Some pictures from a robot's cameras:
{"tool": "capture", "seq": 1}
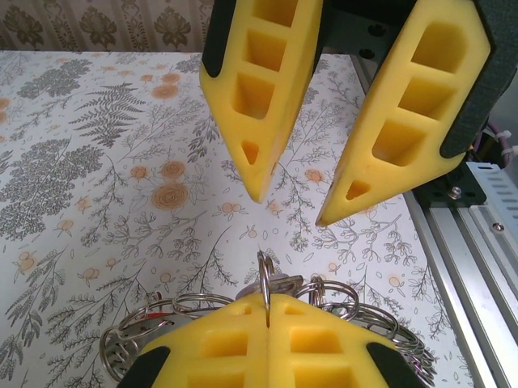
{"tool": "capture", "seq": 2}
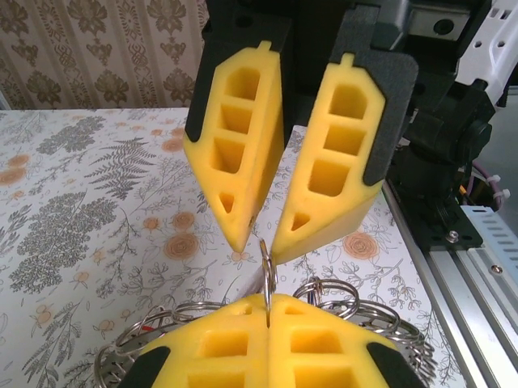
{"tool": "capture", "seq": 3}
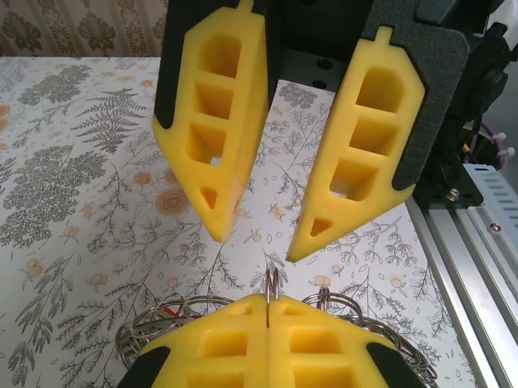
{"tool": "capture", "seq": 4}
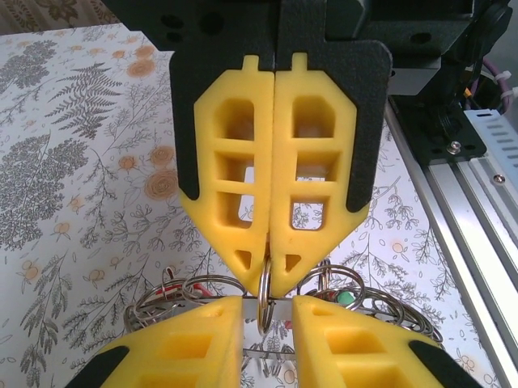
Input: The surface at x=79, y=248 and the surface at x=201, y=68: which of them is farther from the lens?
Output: the surface at x=79, y=248
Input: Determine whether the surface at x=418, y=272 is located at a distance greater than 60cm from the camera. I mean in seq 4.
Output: nope
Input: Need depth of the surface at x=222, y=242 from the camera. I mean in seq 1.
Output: 30.3cm
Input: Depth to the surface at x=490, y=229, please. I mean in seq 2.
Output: 37.2cm
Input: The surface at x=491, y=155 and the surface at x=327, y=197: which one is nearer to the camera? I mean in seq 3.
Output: the surface at x=327, y=197
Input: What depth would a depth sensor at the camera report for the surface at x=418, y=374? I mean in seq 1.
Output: 22.4cm
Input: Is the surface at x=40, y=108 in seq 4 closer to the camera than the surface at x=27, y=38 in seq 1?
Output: yep
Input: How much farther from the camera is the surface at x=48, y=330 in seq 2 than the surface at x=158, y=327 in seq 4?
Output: 21.3cm
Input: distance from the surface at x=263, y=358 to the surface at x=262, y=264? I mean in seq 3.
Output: 23.8cm
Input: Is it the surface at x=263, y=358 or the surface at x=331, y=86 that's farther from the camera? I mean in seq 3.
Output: the surface at x=331, y=86
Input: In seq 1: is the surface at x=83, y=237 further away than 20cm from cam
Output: yep
